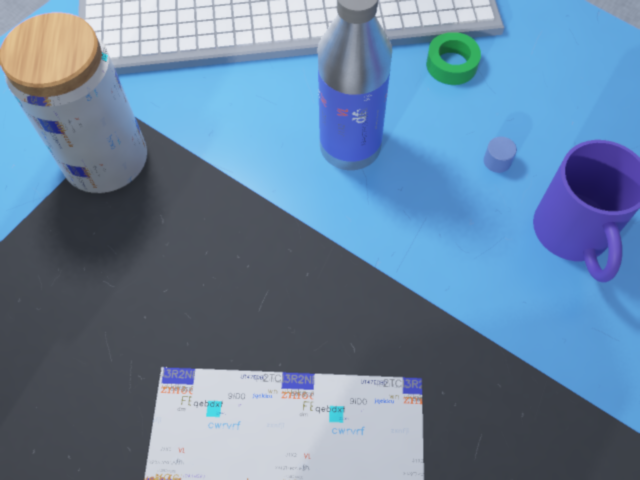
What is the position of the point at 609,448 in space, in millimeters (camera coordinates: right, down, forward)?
(221, 159, 527)

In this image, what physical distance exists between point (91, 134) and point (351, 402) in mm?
299

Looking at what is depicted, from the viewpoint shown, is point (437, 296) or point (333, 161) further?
point (333, 161)

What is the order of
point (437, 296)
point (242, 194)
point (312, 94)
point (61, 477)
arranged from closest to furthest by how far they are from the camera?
point (61, 477) → point (437, 296) → point (242, 194) → point (312, 94)

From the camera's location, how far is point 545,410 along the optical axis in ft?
1.775

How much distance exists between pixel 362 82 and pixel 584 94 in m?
0.272

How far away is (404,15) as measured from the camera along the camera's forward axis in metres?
0.707

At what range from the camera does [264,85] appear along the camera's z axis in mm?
690

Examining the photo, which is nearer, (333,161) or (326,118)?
(326,118)

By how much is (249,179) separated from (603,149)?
0.307 metres

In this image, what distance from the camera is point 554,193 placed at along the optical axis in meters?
0.558

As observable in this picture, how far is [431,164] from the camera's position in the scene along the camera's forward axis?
2.117 ft

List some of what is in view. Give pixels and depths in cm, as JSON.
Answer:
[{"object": "cylinder", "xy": [500, 154], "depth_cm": 62.3}, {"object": "bottle", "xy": [353, 85], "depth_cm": 53.5}]

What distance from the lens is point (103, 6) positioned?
72.2cm

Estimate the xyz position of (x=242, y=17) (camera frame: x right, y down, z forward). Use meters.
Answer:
(-0.080, -0.229, 0.712)

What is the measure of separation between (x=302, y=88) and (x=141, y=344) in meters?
0.295

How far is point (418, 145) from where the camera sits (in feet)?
2.149

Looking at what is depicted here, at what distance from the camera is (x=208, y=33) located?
2.296 feet
